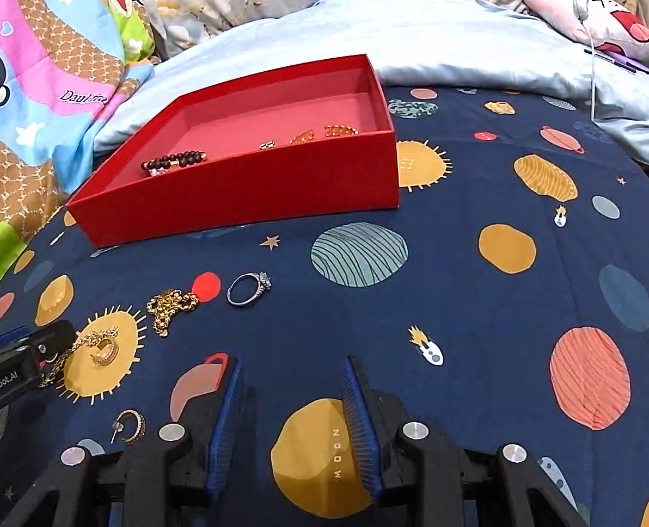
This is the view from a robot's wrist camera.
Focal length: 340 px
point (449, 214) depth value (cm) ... 19
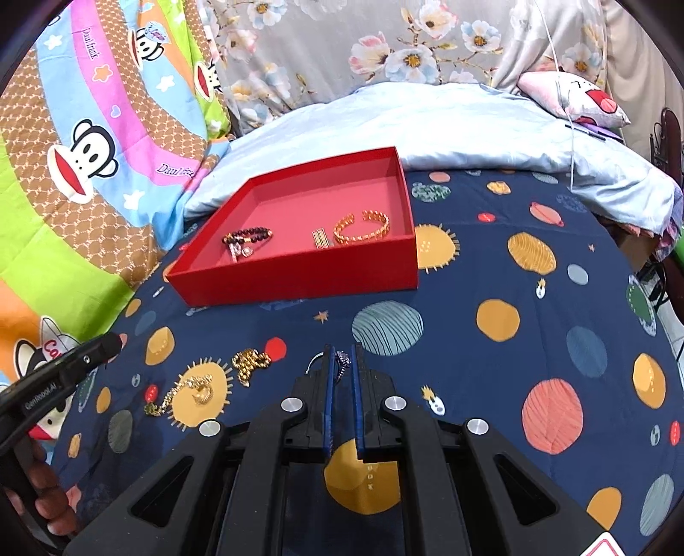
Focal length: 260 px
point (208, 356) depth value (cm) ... 21
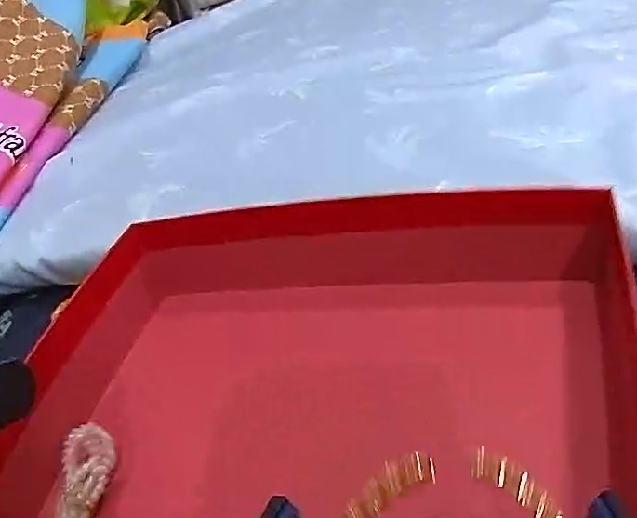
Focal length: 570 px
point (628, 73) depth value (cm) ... 36
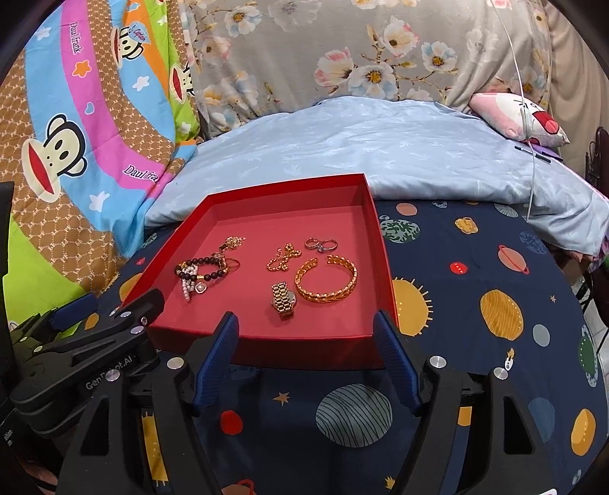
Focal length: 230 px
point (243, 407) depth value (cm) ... 14
